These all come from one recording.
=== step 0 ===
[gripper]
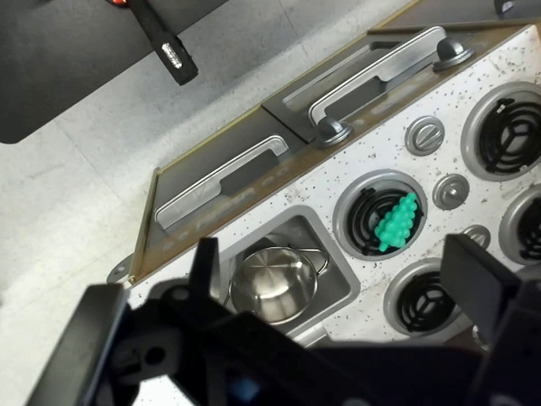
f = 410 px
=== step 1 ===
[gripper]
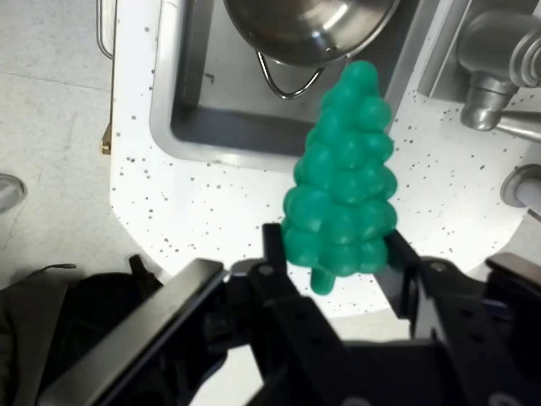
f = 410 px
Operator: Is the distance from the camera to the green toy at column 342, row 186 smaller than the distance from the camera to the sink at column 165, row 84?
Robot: Yes
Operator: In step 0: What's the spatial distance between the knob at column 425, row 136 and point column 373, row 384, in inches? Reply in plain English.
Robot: I get 20.3 inches.
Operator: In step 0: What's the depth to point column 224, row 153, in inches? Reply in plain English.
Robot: It's 30.7 inches away.
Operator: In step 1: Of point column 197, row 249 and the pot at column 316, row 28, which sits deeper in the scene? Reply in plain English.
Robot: Looks like point column 197, row 249.
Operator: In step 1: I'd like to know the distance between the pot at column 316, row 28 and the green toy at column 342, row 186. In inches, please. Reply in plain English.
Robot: The distance is about 8.4 inches.
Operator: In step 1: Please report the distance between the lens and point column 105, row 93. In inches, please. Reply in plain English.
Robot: I'd say 32.8 inches.
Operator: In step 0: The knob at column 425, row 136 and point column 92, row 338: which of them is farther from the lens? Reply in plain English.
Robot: the knob at column 425, row 136
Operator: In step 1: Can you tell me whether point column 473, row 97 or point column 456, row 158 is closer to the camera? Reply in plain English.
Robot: Point column 473, row 97 sits closer.
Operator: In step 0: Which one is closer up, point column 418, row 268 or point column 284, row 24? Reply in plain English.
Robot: Looks like point column 418, row 268.
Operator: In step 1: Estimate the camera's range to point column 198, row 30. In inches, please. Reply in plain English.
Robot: Looks like 13.1 inches.
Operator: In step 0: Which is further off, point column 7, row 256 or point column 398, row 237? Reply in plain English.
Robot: It would be point column 7, row 256.
